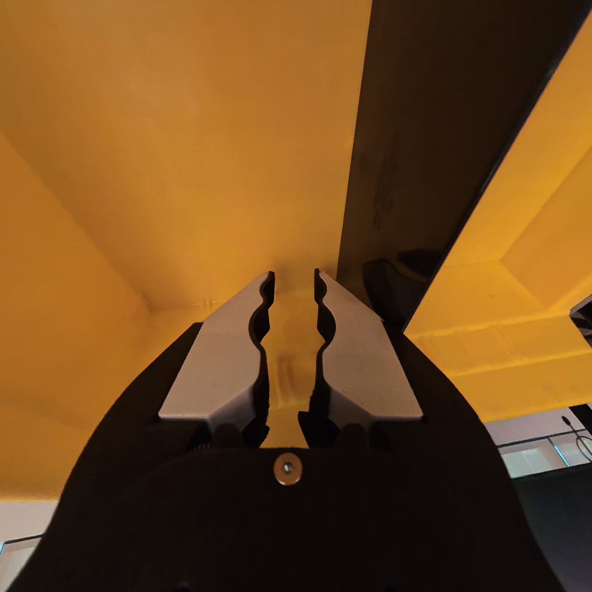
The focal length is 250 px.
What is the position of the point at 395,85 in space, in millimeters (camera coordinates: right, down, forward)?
(29, -61, 72)

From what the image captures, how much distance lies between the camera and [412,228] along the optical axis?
0.242 ft

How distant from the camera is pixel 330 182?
0.400 ft

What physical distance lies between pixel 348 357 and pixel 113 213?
123 millimetres

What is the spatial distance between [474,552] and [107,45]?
0.15 metres

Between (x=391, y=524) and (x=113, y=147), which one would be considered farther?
(x=113, y=147)

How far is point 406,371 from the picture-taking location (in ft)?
0.25

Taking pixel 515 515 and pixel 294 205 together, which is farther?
pixel 294 205

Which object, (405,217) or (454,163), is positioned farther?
(405,217)

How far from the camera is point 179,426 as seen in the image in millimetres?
62

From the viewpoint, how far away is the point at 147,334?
0.523ft

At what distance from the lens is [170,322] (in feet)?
0.54

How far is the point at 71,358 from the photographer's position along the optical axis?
4.19 inches

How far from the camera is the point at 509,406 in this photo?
135mm

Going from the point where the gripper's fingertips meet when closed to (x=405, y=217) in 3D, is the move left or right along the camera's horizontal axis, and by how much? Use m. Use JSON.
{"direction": "right", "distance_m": 0.034}

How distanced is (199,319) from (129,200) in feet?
0.27

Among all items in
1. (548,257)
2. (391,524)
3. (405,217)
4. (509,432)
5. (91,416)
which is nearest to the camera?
(391,524)

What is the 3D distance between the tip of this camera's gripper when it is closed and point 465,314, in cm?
11.7

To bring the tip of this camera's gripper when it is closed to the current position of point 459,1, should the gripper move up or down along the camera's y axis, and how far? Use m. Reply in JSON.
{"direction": "up", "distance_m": 0.042}

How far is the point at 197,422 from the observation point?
2.47 inches

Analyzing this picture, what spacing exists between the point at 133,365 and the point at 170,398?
98 millimetres

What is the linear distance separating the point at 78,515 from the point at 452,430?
81mm

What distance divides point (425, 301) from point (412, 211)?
0.387 ft

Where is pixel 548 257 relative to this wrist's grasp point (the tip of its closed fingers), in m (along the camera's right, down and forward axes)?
(0.163, -0.011, 0.007)

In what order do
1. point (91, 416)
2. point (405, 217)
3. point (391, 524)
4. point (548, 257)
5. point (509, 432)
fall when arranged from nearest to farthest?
point (391, 524) → point (405, 217) → point (91, 416) → point (548, 257) → point (509, 432)

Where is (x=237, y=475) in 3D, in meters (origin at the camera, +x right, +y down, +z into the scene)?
(-0.012, 0.036, 0.049)

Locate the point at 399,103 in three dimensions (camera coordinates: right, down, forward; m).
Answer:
(0.030, -0.055, 0.071)
